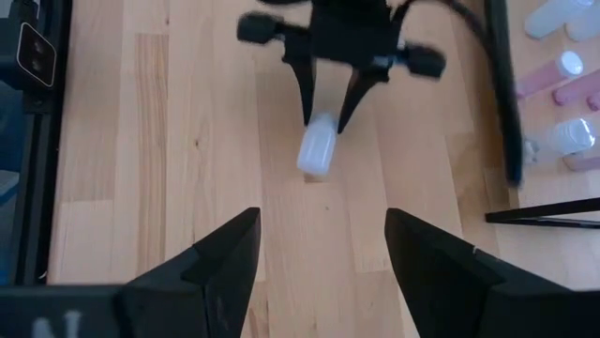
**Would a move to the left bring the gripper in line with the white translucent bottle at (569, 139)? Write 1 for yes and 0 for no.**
0

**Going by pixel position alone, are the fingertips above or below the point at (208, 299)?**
above

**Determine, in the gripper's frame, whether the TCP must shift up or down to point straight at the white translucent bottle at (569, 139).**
down

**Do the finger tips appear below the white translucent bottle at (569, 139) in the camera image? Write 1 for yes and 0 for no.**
1

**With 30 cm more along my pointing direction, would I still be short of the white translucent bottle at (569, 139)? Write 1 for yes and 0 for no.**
0

